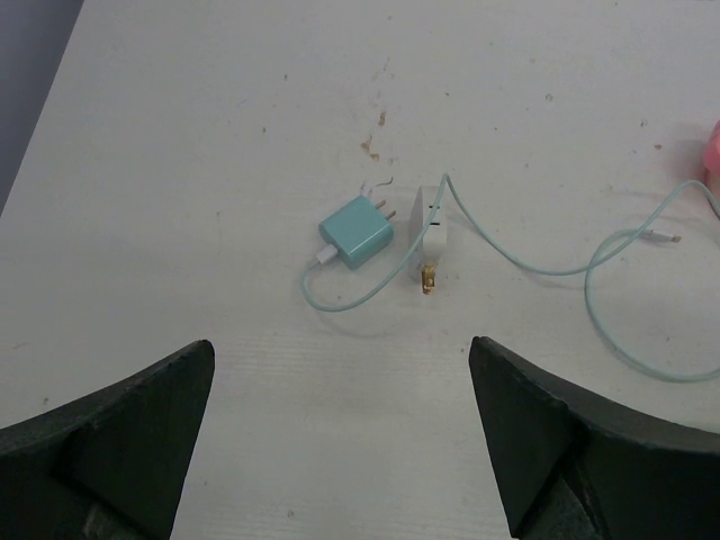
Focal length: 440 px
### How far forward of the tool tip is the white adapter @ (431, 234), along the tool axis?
roughly 13.3 cm

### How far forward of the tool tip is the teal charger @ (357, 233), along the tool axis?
roughly 16.1 cm

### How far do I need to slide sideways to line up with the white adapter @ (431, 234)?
5.2 cm right

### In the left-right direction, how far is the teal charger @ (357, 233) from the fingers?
0.2 cm right

